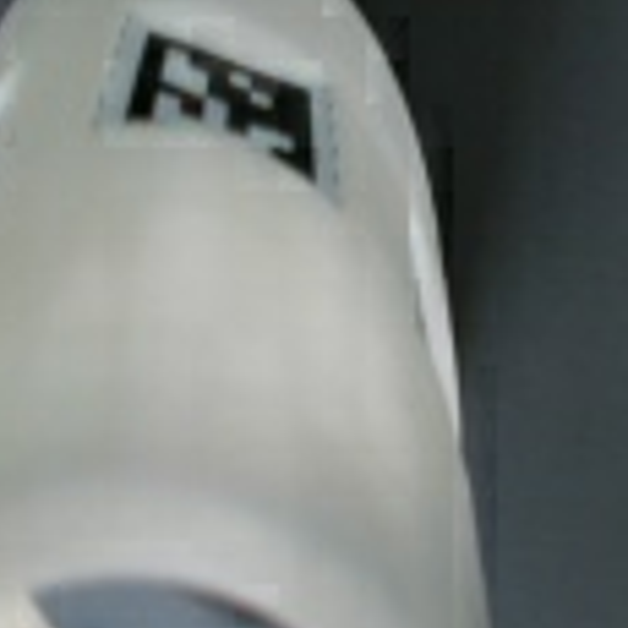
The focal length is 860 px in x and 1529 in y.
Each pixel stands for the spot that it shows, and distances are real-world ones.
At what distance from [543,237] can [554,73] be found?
1.7 cm

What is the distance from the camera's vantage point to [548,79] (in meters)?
0.154

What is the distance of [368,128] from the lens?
13.3 centimetres

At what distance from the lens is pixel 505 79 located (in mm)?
155

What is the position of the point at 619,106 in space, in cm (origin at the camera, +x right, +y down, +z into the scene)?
(5.6, -2.1, 15.3)

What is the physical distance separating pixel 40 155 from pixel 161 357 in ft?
0.092

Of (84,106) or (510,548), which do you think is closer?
(84,106)

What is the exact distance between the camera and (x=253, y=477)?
86 millimetres

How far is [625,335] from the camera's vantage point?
160mm

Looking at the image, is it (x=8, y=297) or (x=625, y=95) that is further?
(x=625, y=95)

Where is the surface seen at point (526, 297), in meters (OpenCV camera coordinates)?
(0.040, -0.002, 0.161)

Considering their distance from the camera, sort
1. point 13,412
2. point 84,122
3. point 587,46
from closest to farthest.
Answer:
point 13,412
point 84,122
point 587,46

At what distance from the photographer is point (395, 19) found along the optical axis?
0.510 feet

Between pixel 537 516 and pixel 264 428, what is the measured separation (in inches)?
3.71

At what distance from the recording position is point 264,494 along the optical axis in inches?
3.38

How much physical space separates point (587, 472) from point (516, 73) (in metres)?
0.047

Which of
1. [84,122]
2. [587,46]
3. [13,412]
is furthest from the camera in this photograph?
[587,46]

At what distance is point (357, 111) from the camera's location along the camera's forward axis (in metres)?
0.132

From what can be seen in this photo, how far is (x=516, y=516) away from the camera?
0.553ft

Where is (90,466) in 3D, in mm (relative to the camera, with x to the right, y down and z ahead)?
(-21, 8, 84)

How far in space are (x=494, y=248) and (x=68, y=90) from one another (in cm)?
7.9

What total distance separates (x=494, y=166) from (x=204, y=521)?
0.090m
